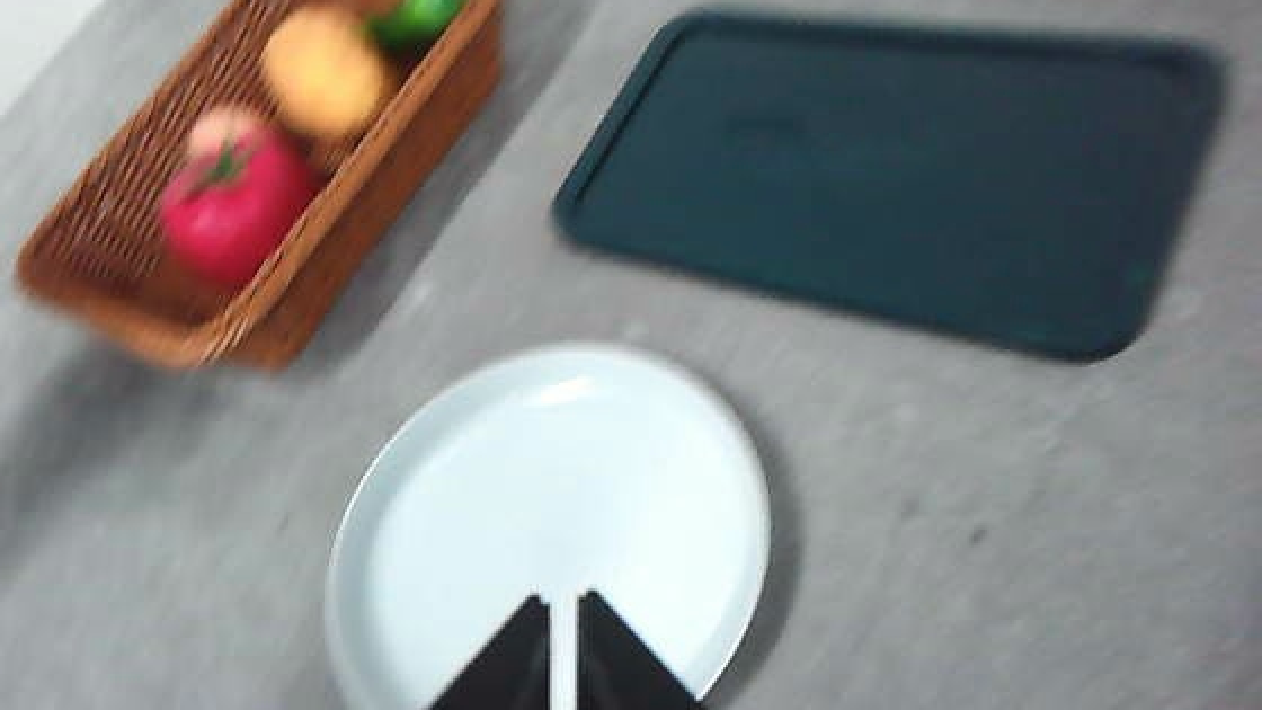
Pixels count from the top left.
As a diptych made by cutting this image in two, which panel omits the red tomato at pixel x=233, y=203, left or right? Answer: Right
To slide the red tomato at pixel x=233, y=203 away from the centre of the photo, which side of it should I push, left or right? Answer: Right
